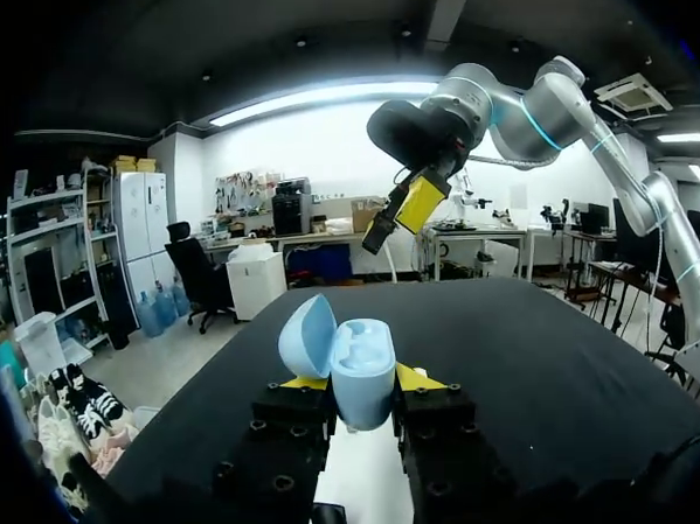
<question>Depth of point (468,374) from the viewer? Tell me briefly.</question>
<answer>The depth is 0.9ft.</answer>
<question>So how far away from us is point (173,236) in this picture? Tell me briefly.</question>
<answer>Its depth is about 5.9ft.</answer>
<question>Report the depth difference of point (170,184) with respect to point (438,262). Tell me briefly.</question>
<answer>That's about 1.5ft.</answer>
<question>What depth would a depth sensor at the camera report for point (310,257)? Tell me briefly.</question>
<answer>Approximately 9.3ft.</answer>
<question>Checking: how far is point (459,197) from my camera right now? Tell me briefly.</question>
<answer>8.3ft, roughly.</answer>
